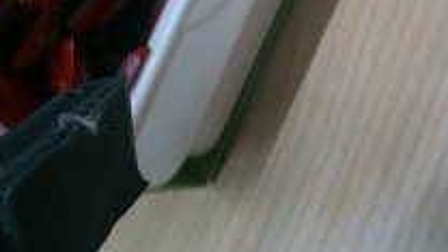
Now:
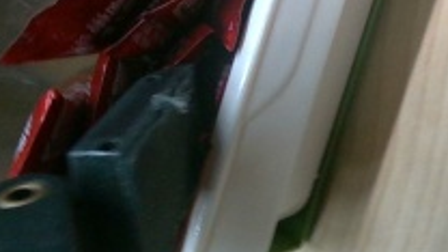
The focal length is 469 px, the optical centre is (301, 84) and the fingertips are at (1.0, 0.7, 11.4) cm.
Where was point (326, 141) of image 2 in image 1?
[241, 85]
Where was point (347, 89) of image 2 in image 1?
[267, 41]
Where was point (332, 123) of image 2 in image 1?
[250, 70]
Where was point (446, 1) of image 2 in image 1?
out of view
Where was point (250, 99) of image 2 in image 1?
[188, 15]
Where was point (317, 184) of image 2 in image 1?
[228, 128]
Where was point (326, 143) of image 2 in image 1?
[241, 88]
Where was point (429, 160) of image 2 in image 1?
[331, 106]
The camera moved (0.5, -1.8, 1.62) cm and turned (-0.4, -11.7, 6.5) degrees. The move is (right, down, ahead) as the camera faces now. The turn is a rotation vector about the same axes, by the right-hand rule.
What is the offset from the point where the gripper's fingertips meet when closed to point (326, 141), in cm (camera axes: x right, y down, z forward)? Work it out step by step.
Match in image 1: (241, 85)
Lens distortion: small
Corrected for the turn = (241, 85) rotated by (0.4, 11.7, -6.5) degrees = (337, 83)
Disparity in y = 83 − 141 = -58 px
Pixels from centre = 83 − 84 = -1 px
Depth = (focal length × move down − pixels from centre × move ahead) / disparity = (469 × (-1.8) − (-1) × 1.62) / (-58) = (-844.2 − (-1.62)) / (-58) = -842.58 / (-58) = 14.5 cm
Right of the camera = (x − centre x) × depth / focal length = (326 − 301) × 14.5 / 469 = 0.8 cm
Down from the camera = (y − centre y) × depth / focal length = (141 − 84) × 14.5 / 469 = 1.8 cm
From the fingertips = (right, down, depth) − fingertips = (0.8, 1.8, 14.5) − (1.0, 0.7, 11.4) = (-0.2, 1.1, 3.1) cm
Would closing now pinch that exact spot? no
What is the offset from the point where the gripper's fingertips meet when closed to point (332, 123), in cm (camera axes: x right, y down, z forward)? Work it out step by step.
Match in image 1: (250, 70)
Lens distortion: small
Corrected for the turn = (250, 70) rotated by (0.4, 11.7, -6.5) degrees = (344, 67)
Disparity in y = 67 − 123 = -56 px
Pixels from centre = 67 − 84 = -17 px
Depth = (focal length × move down − pixels from centre × move ahead) / disparity = (469 × (-1.8) − (-17) × 1.62) / (-56) = (-844.2 − (-27.54)) / (-56) = -816.66 / (-56) = 14.6 cm
Right of the camera = (x − centre x) × depth / focal length = (332 − 301) × 14.6 / 469 = 1.0 cm
Down from the camera = (y − centre y) × depth / focal length = (123 − 84) × 14.6 / 469 = 1.2 cm
From the fingertips = (right, down, depth) − fingertips = (1.0, 1.2, 14.6) − (1.0, 0.7, 11.4) = (0.0, 0.5, 3.2) cm
Would closing now pinch that exact spot? no
